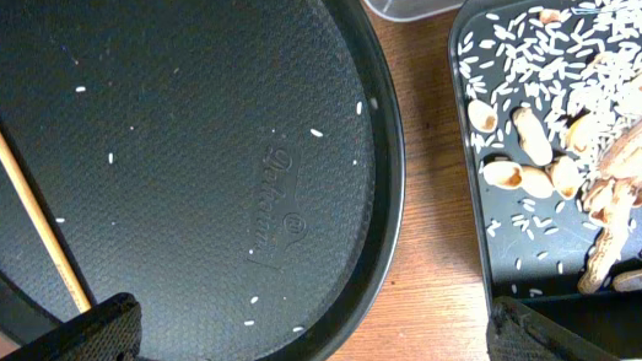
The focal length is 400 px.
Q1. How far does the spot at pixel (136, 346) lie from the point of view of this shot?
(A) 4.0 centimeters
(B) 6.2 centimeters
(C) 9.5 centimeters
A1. (C)

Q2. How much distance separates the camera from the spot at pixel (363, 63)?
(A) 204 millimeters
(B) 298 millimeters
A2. (A)

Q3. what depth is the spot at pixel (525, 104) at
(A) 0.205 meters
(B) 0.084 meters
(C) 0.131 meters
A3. (A)

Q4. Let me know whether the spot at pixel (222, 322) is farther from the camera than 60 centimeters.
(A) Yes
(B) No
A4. (B)

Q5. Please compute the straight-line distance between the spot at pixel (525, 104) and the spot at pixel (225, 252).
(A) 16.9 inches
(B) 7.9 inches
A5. (B)

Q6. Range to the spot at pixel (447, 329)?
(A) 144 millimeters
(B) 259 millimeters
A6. (B)

